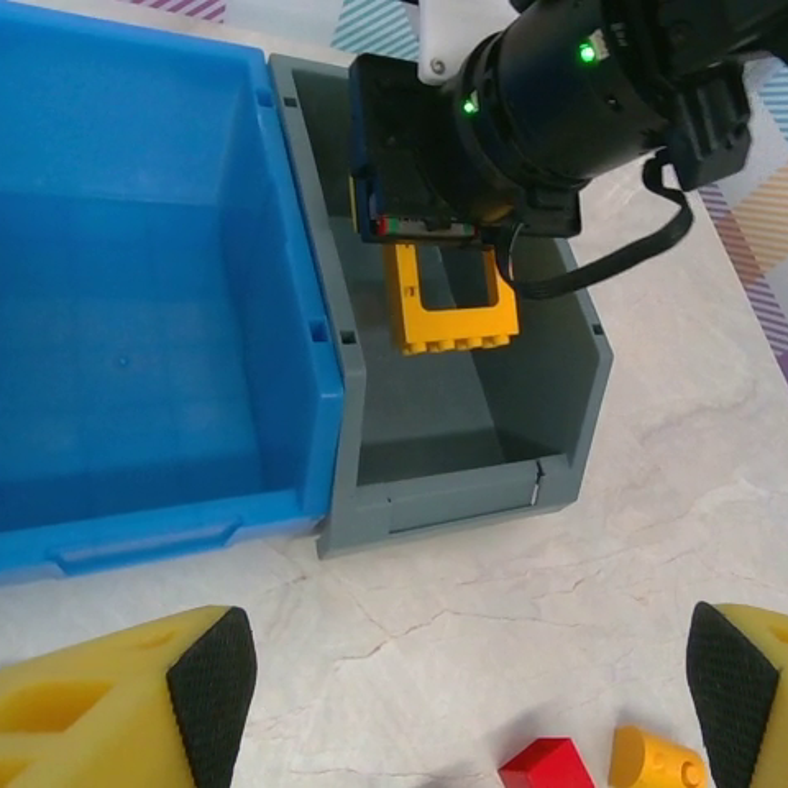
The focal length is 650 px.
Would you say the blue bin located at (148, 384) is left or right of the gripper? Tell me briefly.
I'd say left.
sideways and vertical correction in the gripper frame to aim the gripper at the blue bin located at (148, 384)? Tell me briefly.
Move 17.0 cm to the left and 7.3 cm down.
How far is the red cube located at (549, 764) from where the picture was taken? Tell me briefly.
Estimated at 32.2 cm.
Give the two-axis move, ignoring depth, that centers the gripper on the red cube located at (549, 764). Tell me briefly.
You'd go 4.2 cm to the right and 23.5 cm down.
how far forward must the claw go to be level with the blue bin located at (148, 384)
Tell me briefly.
Around 24.4 cm forward.
